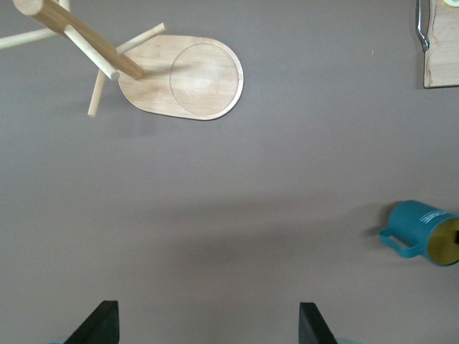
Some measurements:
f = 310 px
Compute the lateral displacement of the cup from the center of the fingertips. Report lengths in meters. right 0.31 m
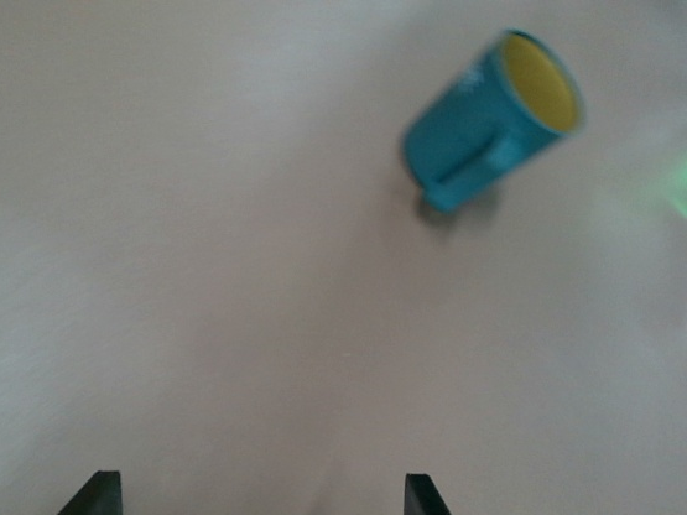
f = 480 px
Compute the lateral displacement of the cup from the center of the fingertips. Report lengths in meters. right 0.14 m
